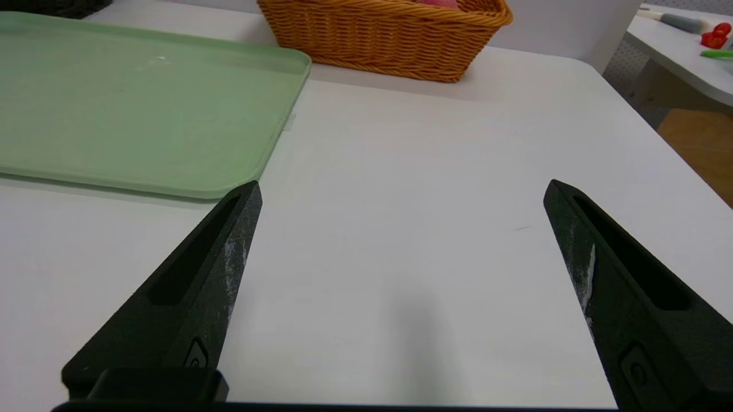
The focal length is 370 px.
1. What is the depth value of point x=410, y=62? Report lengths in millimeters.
432
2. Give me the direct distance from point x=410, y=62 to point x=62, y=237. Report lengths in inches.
14.4
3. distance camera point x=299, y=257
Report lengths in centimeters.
23.2
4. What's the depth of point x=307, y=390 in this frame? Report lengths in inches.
6.9
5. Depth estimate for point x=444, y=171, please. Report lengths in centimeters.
31.7
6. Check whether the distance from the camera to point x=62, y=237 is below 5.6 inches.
nope
